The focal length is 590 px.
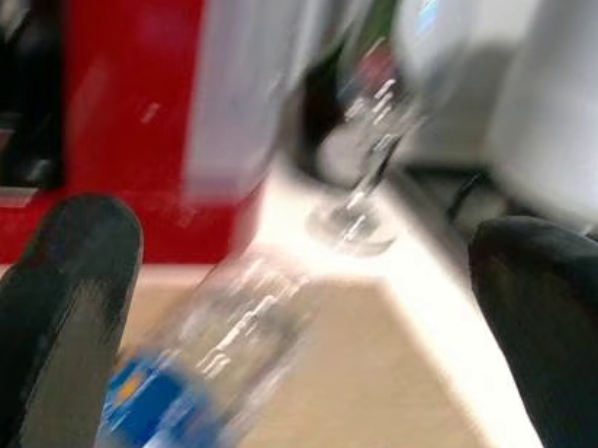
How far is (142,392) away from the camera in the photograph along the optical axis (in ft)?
0.686

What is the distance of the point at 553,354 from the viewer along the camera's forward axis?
8.2cm

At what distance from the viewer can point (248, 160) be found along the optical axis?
13.88 inches

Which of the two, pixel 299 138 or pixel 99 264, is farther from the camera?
pixel 299 138

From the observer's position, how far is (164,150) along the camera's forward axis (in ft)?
1.044

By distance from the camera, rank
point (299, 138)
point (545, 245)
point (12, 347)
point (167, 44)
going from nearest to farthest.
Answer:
point (12, 347) → point (545, 245) → point (167, 44) → point (299, 138)

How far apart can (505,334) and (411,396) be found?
242mm

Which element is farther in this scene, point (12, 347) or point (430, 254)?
point (430, 254)

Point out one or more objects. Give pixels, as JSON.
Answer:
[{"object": "clear plastic bottle", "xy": [201, 380]}]

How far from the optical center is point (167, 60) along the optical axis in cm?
29.0

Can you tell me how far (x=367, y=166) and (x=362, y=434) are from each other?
210 millimetres

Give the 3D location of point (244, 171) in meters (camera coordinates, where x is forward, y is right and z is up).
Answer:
(0.355, -0.033, 0.032)

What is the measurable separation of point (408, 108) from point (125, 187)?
20.9 centimetres

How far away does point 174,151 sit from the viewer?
1.053 ft

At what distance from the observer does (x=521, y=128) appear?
0.451m

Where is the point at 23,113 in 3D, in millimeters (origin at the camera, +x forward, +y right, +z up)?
(364, -177, 71)

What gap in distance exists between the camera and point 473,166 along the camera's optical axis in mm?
559

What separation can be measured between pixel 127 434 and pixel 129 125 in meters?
0.167
